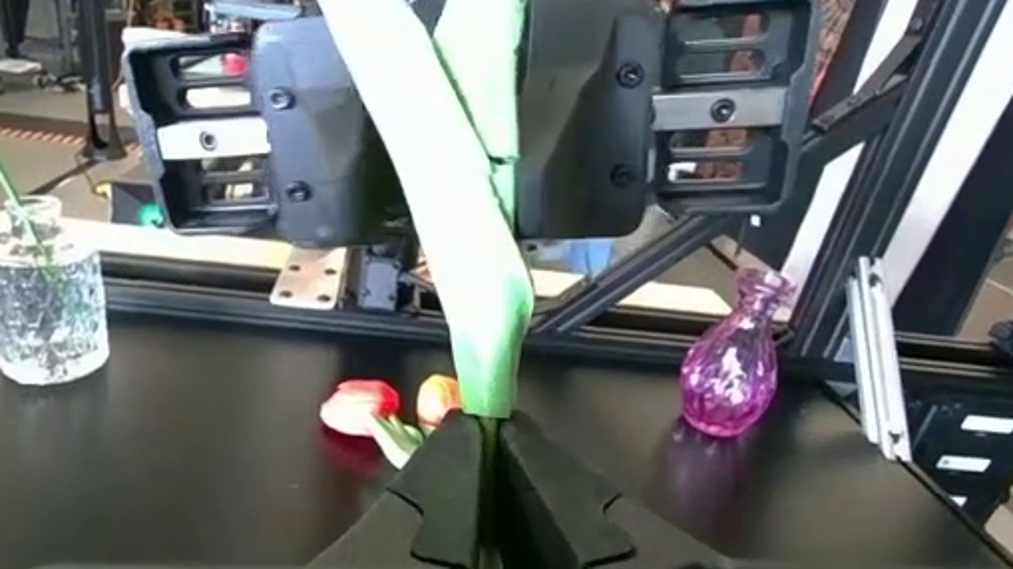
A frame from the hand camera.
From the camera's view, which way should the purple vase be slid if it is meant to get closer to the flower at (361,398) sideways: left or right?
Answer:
left
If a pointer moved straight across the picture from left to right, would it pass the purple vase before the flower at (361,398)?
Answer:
no
